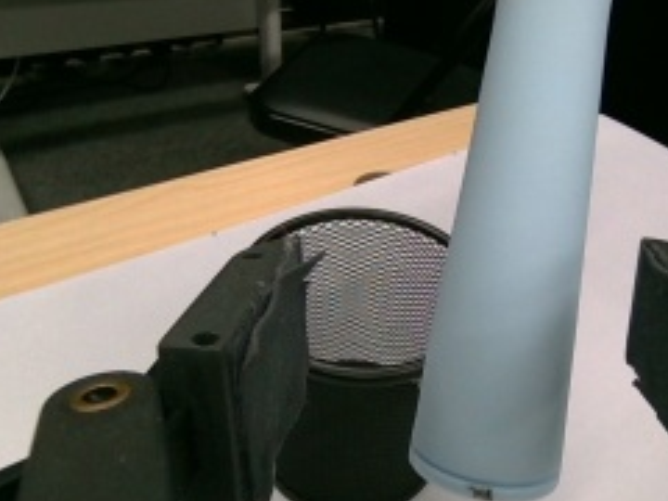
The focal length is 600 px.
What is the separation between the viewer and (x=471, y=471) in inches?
4.10

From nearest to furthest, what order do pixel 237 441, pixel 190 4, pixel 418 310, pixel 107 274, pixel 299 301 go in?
pixel 237 441 < pixel 299 301 < pixel 418 310 < pixel 107 274 < pixel 190 4

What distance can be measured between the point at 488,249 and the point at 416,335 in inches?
6.26

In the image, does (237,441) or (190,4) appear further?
(190,4)

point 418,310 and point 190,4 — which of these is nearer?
point 418,310

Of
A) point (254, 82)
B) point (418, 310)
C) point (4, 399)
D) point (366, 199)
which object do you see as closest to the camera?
point (418, 310)

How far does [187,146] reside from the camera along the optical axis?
1.698 metres

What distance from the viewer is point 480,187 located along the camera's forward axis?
0.367 feet

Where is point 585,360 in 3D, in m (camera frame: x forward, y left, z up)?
(0.317, -0.140, -0.061)

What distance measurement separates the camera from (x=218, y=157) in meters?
1.667

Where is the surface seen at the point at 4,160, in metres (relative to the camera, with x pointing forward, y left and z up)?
(1.556, 0.762, 0.209)

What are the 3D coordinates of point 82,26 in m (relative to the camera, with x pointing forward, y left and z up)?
(1.529, 0.574, 0.518)

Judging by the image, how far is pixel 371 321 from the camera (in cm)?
27.3

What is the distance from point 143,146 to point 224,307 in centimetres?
169.3

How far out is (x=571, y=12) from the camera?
0.110 meters

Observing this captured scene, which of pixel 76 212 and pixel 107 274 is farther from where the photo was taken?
pixel 76 212

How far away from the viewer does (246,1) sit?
67.11 inches

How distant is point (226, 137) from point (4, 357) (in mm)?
1481

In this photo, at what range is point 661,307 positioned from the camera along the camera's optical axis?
0.286ft

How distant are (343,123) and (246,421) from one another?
93.2 centimetres

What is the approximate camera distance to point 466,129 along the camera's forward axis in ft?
1.828

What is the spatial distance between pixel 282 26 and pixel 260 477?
224.8 cm
